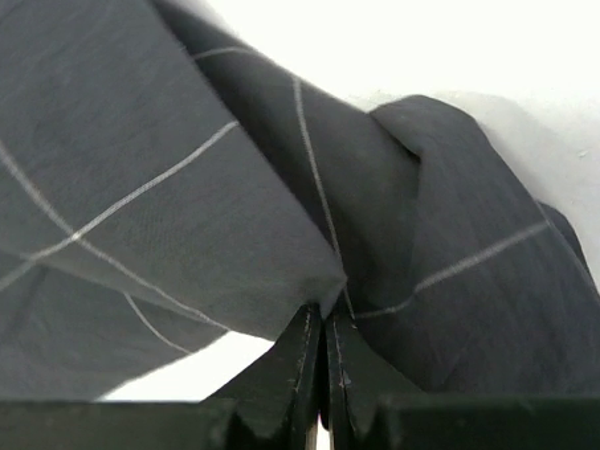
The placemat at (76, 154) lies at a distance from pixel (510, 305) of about 144 mm.
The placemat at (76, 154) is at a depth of 173 mm.
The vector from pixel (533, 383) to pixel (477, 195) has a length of 58 mm.
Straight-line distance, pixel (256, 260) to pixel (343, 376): 74 mm.
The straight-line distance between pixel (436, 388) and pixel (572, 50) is 106 mm.
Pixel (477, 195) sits 152 mm from the camera.
